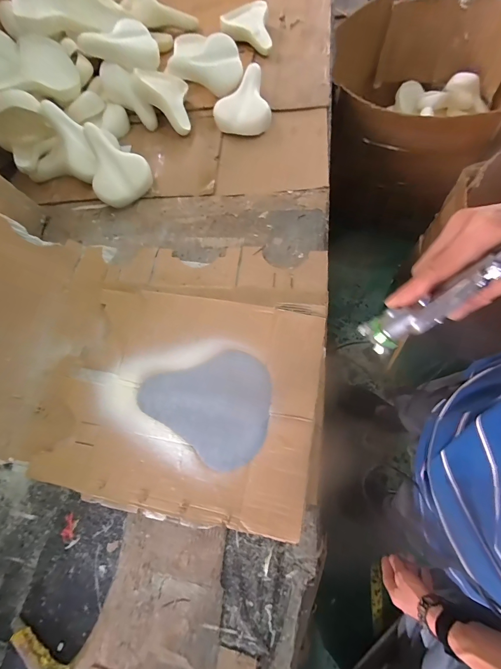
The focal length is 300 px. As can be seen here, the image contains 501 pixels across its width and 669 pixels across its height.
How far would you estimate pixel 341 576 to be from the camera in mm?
1194

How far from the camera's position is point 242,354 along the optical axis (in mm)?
700

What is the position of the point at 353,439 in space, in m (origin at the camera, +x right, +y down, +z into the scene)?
(0.483, 0.489, 1.392)

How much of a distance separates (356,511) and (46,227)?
1.630 metres

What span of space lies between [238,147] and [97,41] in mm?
611

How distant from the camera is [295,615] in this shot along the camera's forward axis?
0.568 meters

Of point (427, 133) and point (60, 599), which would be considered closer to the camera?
point (60, 599)

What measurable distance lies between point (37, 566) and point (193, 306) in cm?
64.4

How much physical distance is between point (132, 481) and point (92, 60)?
151.6 centimetres

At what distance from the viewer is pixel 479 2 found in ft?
4.172

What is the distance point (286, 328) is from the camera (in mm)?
707

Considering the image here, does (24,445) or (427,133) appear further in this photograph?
(427,133)

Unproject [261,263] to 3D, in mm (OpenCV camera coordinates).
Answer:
(30, -191, 799)

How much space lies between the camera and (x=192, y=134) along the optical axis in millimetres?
1079

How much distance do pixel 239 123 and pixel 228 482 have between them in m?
1.144

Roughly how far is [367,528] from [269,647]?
34.06 inches

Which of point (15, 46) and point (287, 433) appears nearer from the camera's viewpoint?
point (287, 433)

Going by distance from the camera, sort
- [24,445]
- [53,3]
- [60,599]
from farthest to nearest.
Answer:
1. [53,3]
2. [24,445]
3. [60,599]

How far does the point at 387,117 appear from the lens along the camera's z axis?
1058mm

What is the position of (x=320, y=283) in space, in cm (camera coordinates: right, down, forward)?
(18.0, -12.9, 76.1)

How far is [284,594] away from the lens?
1.894ft

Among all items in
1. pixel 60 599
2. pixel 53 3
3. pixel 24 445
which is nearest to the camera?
pixel 60 599

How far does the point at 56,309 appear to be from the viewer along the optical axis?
0.815 m
